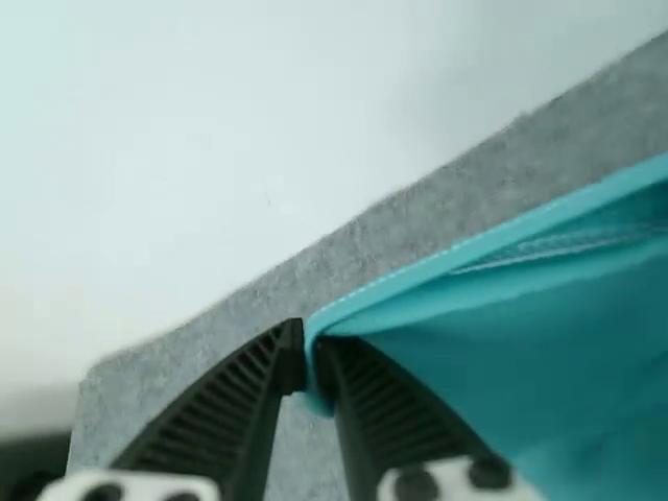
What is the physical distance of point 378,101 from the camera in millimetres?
306

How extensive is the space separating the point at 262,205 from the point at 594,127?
8.99 inches

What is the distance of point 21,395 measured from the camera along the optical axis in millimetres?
562

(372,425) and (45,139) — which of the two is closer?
(372,425)

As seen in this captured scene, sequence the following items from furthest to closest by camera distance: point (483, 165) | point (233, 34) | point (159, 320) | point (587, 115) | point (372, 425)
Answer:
point (159, 320), point (483, 165), point (587, 115), point (233, 34), point (372, 425)

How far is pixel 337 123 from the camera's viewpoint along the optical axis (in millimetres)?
315

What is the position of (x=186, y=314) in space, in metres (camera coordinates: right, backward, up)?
(-0.140, -0.451, -0.060)

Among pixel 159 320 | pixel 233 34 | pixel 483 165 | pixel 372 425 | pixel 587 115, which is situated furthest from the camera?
pixel 159 320

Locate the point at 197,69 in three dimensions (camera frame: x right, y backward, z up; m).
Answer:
(-0.078, -0.274, 0.106)

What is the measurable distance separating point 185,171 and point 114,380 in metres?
0.260

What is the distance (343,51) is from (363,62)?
1.4 cm

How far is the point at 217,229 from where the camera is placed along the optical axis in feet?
1.232

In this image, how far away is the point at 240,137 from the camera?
31.4 cm

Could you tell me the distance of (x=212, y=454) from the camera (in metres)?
0.084

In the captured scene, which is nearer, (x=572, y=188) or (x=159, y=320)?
(x=572, y=188)

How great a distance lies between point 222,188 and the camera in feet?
1.134

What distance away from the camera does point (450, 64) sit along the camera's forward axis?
0.292m

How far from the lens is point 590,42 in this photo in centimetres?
29.0

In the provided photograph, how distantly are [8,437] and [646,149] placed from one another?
0.798 metres

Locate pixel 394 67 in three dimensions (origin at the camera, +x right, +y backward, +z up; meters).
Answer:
(0.038, -0.290, 0.113)

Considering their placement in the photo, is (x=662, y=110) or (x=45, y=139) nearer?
(x=662, y=110)

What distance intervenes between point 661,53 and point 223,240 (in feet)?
1.064

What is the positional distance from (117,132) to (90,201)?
0.229 ft
